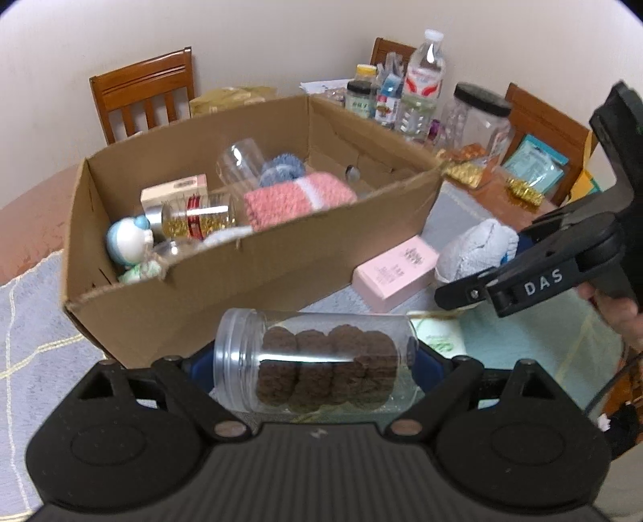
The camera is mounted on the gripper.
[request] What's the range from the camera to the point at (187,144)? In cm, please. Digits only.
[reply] 30.0
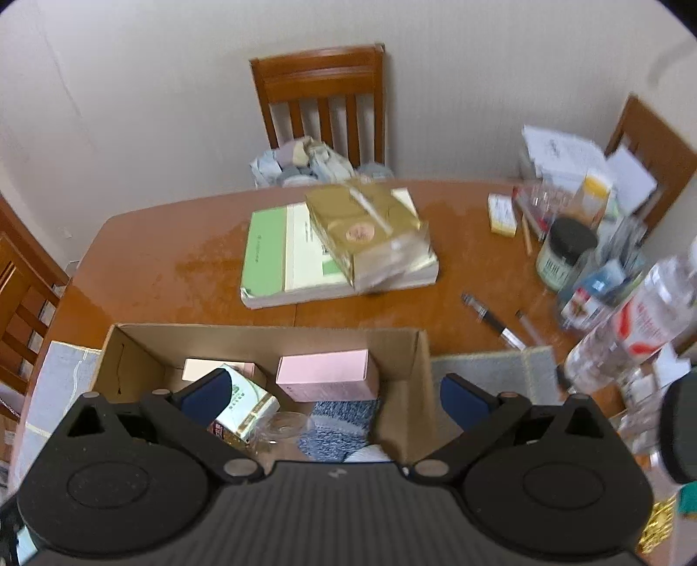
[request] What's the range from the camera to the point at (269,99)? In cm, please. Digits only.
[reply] 82.0
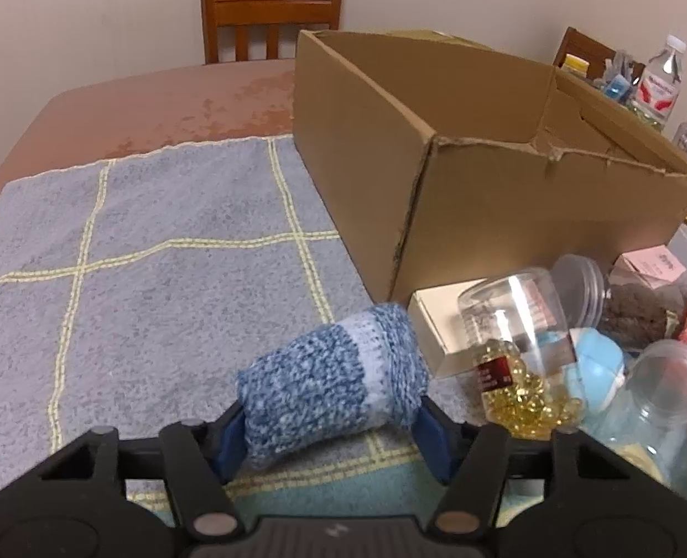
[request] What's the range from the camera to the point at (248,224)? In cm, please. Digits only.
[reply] 27.2
